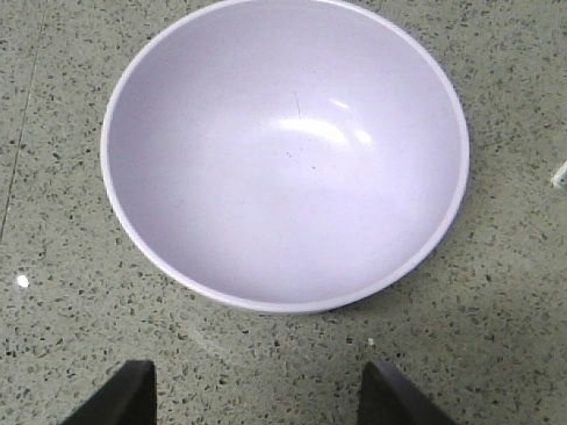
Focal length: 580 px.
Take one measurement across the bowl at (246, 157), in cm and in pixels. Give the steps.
Physical size ≈ 13.1 cm
Endpoints: (100, 157), (468, 157)
Size in the image = 468 - 100 = 368 px
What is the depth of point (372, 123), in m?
0.252
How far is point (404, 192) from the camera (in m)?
0.234
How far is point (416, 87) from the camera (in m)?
0.229
